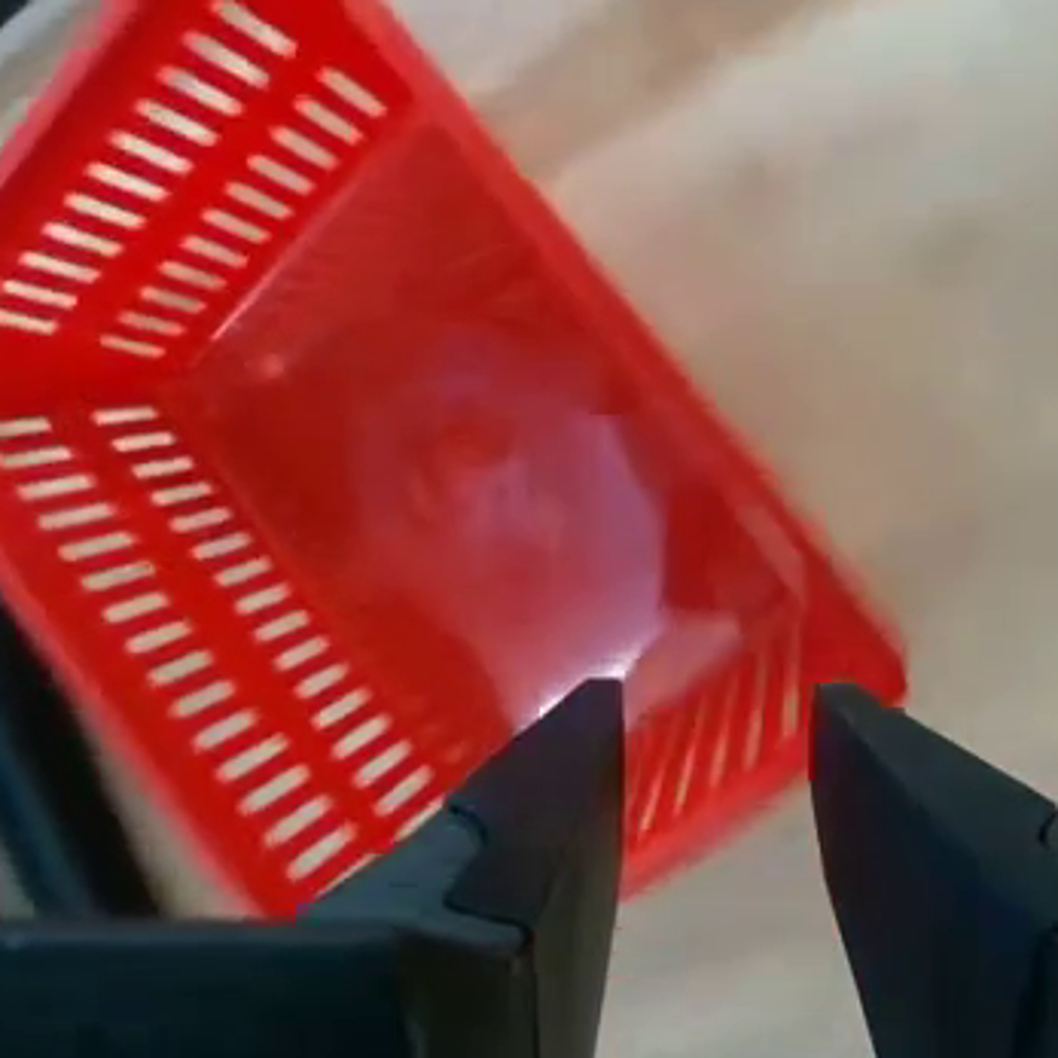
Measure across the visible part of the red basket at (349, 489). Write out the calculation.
Actual span ≈ 15.5 cm
Edge pixels: (34, 110), (653, 876)
Span in pixels = √((653 − 34)² + (876 − 110)²) = 985 px
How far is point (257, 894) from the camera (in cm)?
16.5
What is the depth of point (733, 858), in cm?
19.9
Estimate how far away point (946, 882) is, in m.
0.07
